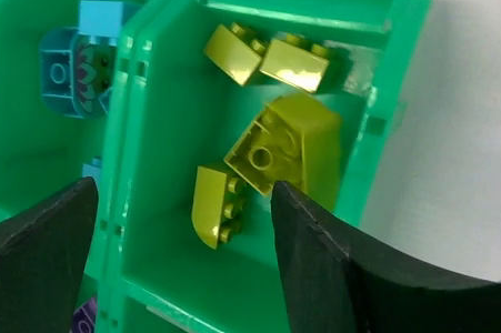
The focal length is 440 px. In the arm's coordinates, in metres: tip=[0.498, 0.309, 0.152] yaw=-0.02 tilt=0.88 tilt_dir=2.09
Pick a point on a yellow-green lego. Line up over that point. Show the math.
Yellow-green lego: pixel (219, 201)
Spot straight below the gripper: (288, 146)
Gap right in the image ≈ -0.038 m
Gap up in the image ≈ -0.035 m
Image right, in the arm's axes = (cos(yaw), sin(yaw)) = (cos(-0.02), sin(-0.02)) = (1.000, -0.020)
Image up, in the arm's axes = (-sin(yaw), cos(yaw)) = (0.020, 1.000)
Move = gap right × image right + gap up × image up = -0.038 × (1.000, -0.020) + (-0.035) × (0.020, 1.000) = (-0.039, -0.034) m
New position = tip + move = (0.498, 0.309) + (-0.039, -0.034) = (0.459, 0.275) m
Distance to move = √((-0.039)² + (-0.034)²) = 0.052 m
Already lined up (within 0.02 m)? 0.052 ≥ 0.02, so no
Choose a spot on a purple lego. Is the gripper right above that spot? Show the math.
Purple lego: pixel (83, 318)
Spot straight below the gripper: (288, 146)
Gap right in the image ≈ -0.175 m
Gap up in the image ≈ -0.162 m
Image right, in the arm's axes = (cos(yaw), sin(yaw)) = (cos(-0.02), sin(-0.02)) = (1.000, -0.020)
Image up, in the arm's axes = (-sin(yaw), cos(yaw)) = (0.020, 1.000)
Move = gap right × image right + gap up × image up = -0.175 × (1.000, -0.020) + (-0.162) × (0.020, 1.000) = (-0.178, -0.159) m
New position = tip + move = (0.498, 0.309) + (-0.178, -0.159) = (0.320, 0.150) m
Distance to move = √((-0.178)² + (-0.159)²) = 0.239 m
Lined up (within 0.02 m)? 0.239 ≥ 0.02, so no
